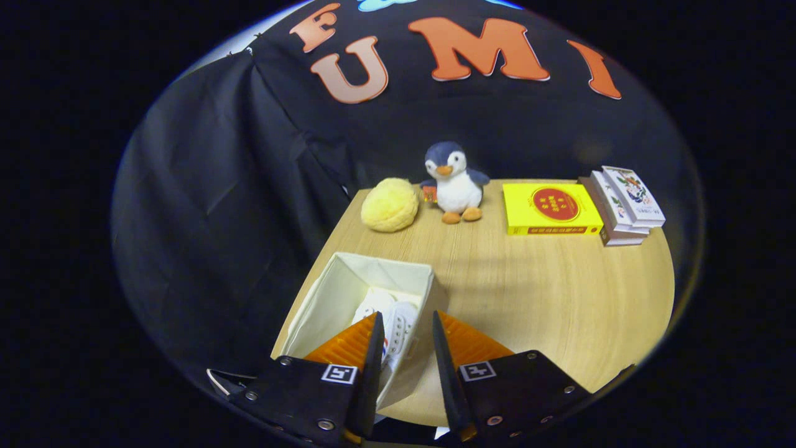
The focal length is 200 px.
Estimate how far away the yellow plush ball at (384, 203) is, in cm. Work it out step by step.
Actual span ≈ 14.2 cm
Edges: (364, 200), (418, 209)
Apparent span = sqrt((418 - 364)^2 + (209 - 200)^2) = 55 px
Distance from the camera = focal length * actual span / apparent span = 200 * 14.2 / 55 = 51.6 cm
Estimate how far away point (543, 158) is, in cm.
52.2
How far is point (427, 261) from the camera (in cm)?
46.3
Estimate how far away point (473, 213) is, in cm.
47.9
